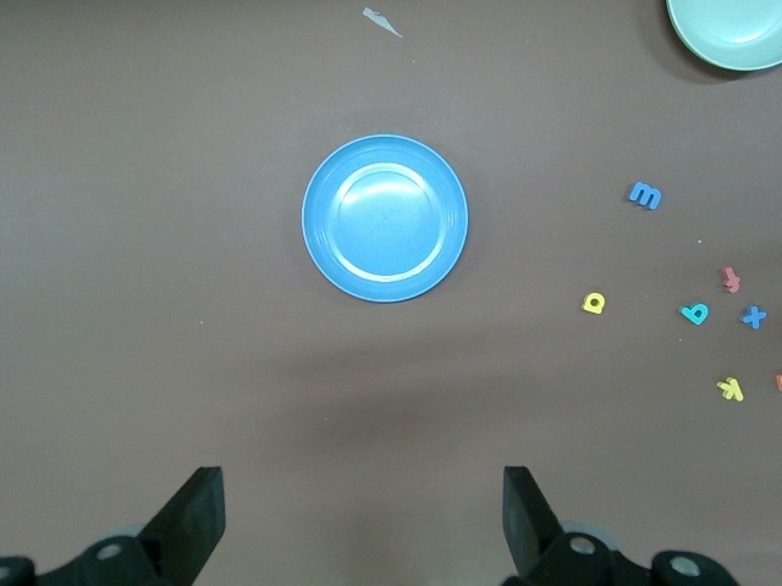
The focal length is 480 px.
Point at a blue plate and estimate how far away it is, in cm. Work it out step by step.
Position in the image: (384, 210)
Edge pixels: (326, 159), (442, 276)
Size in pixels = √((442 − 326)² + (276 − 159)²) = 165 px
True size ≈ 19.8 cm
Depth = focal length × true size ÷ size in pixels = 480 × 19.8 ÷ 165 = 57.6 cm
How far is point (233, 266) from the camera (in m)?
0.599
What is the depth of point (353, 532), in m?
0.648
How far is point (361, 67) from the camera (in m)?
0.568
